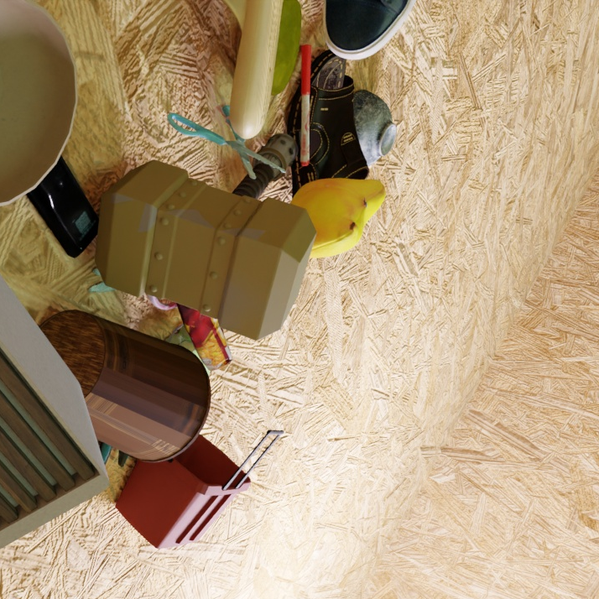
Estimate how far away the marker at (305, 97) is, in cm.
91.8
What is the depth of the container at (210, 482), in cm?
99.3
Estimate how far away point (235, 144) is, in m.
0.777
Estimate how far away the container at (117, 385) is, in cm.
77.5
